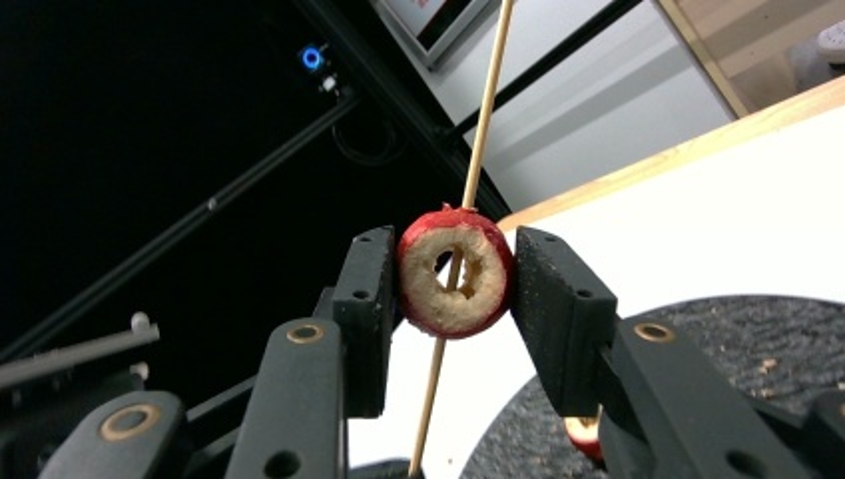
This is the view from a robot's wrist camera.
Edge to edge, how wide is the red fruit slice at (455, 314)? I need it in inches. 1.0 inches
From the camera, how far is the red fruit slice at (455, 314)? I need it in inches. 3.8 inches
